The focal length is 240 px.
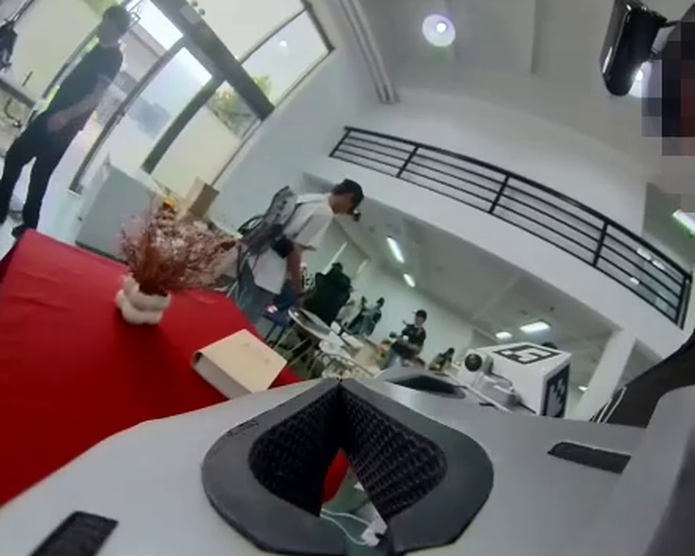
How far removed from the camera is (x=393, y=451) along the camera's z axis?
2.86 inches

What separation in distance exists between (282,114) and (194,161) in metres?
1.459

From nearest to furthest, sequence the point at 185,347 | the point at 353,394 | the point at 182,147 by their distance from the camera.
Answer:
1. the point at 353,394
2. the point at 185,347
3. the point at 182,147

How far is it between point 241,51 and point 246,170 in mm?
1723

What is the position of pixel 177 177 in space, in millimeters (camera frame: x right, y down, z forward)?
(-2260, -1330, 2572)

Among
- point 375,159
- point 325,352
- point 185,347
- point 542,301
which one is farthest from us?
point 375,159

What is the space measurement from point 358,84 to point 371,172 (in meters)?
1.931

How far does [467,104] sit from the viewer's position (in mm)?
3238

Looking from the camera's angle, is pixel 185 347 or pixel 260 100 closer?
pixel 185 347

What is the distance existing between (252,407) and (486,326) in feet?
18.643

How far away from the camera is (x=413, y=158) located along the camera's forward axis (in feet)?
11.198

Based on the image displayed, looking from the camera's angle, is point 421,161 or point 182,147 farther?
point 421,161

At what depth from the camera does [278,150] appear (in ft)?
10.666

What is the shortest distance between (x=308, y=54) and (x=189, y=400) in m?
4.558

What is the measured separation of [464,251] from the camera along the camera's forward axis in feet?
10.684

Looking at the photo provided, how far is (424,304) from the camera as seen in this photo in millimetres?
5094

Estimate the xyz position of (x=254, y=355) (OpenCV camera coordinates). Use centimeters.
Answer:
(-22.7, 19.4, 55.3)

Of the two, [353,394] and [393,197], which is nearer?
[353,394]

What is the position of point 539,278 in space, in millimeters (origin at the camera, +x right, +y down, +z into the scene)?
(2269, 28, 2429)

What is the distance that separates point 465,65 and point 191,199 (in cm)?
525.8

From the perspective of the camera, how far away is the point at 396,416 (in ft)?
0.254

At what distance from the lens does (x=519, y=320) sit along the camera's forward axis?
3.857 m

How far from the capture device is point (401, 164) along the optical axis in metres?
3.447
